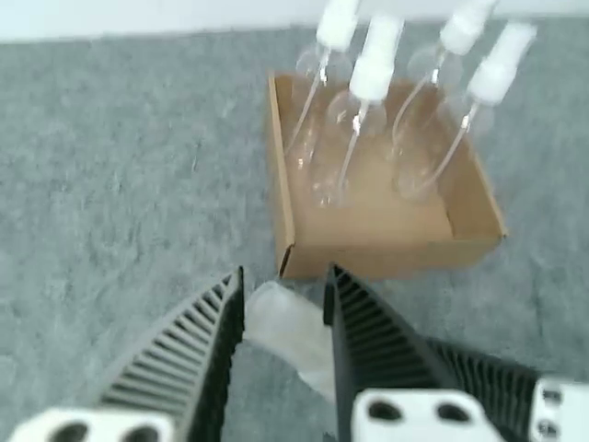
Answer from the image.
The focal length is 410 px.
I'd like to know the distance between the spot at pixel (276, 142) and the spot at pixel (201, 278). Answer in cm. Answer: 12.3 cm.
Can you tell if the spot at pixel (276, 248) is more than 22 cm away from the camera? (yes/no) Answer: Yes.
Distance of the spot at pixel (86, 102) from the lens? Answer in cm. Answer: 40.6 cm.
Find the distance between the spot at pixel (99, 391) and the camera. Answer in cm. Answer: 8.1 cm.
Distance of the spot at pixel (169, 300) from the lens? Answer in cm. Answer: 31.1 cm.
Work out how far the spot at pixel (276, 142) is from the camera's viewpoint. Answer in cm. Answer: 33.2 cm.
